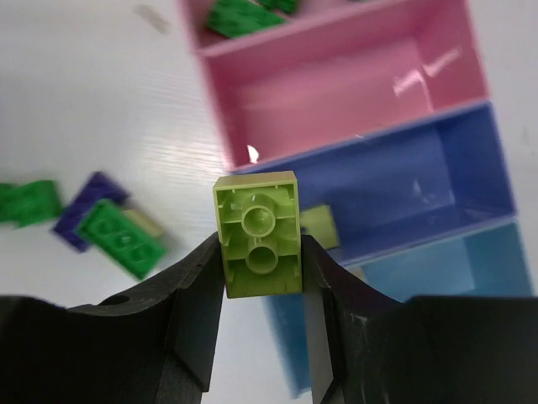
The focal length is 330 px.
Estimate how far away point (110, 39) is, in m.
0.268
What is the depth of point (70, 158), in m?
0.274
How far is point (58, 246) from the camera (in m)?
0.279
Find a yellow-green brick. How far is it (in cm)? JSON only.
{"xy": [256, 205], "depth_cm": 12.5}
